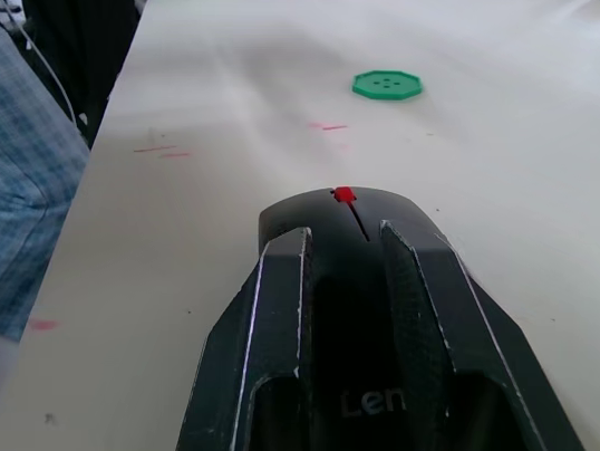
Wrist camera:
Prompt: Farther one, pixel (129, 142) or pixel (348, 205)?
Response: pixel (129, 142)

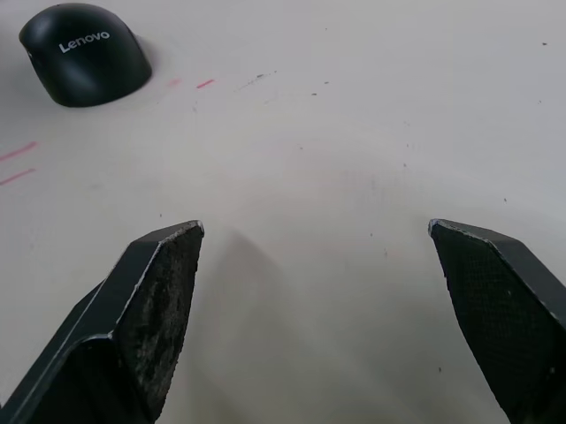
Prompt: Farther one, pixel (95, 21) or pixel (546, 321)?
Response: pixel (95, 21)

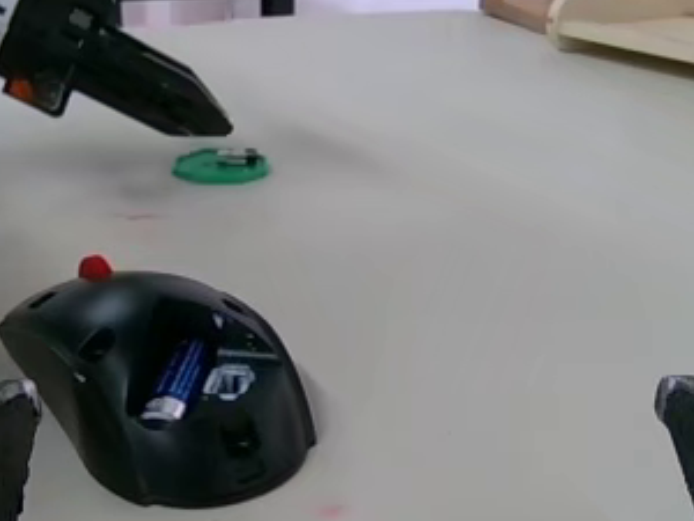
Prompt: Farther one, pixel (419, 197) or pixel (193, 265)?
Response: pixel (419, 197)

